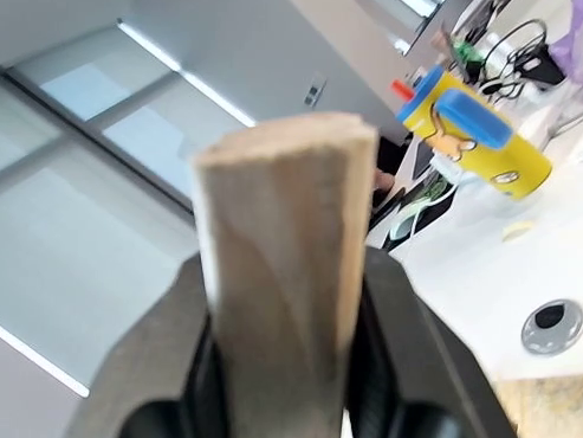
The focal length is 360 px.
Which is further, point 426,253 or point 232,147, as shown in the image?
point 426,253

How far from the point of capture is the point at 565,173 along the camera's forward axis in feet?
1.503

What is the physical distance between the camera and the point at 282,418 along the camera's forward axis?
68 millimetres

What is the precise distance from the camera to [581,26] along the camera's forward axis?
0.482 m

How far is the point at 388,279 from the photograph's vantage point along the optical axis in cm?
7.1

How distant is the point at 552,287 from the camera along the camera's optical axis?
0.348 m

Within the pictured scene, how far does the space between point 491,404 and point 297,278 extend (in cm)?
3.4

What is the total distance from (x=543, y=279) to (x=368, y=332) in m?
0.388

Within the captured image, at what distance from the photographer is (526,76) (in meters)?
0.672

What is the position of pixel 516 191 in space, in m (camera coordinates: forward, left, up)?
(0.503, -0.306, 0.037)

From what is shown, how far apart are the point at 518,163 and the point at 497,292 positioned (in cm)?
18.3

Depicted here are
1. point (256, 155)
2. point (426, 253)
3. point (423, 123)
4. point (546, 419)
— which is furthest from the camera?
point (426, 253)

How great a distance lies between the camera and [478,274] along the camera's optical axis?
1.552 ft

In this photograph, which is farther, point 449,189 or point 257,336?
point 449,189

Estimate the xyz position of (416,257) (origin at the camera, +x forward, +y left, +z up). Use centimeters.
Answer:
(68.1, -23.6, -7.3)

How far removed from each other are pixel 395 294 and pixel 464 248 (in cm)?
54.2

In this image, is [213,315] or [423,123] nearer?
[213,315]

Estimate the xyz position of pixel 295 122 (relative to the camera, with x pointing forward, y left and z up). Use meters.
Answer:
(0.063, -0.001, 0.017)

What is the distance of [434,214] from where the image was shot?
745 millimetres

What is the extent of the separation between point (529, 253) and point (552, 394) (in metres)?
0.205

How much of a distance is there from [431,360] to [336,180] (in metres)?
0.032

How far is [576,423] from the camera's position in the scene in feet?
0.722

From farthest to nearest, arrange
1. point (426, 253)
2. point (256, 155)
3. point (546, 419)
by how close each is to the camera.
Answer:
1. point (426, 253)
2. point (546, 419)
3. point (256, 155)
